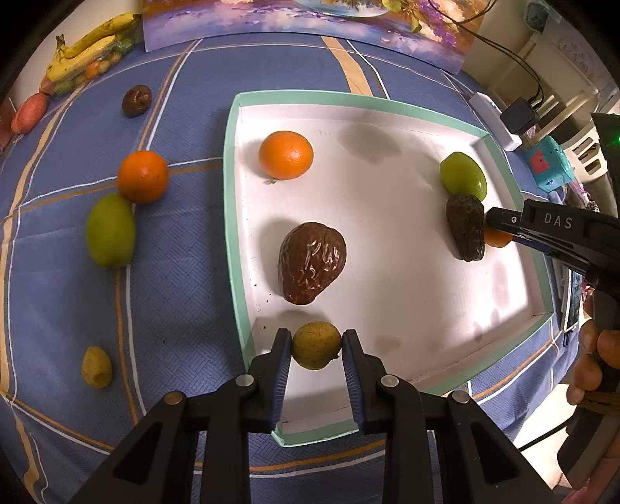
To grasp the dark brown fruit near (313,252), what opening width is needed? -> Best guess: 41 millimeters.
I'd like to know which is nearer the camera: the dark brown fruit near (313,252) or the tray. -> The dark brown fruit is closer to the camera.
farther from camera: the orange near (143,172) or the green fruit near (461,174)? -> The green fruit is farther.
